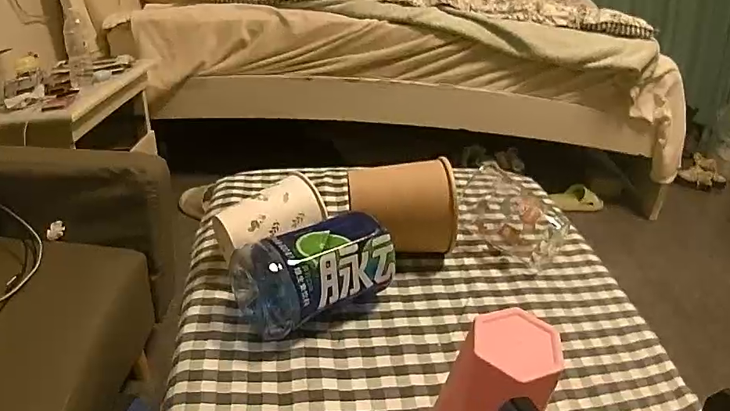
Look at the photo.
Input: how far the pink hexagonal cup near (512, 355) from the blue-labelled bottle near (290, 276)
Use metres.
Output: 0.154 m
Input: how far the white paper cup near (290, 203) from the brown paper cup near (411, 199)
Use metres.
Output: 0.100 m
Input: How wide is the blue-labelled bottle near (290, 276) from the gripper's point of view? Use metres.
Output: 0.060 m
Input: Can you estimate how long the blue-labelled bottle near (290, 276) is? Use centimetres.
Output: 12.0 cm
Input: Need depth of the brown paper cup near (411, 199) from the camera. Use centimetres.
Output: 39.0 cm
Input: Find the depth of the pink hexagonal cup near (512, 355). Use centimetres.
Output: 21.8 cm
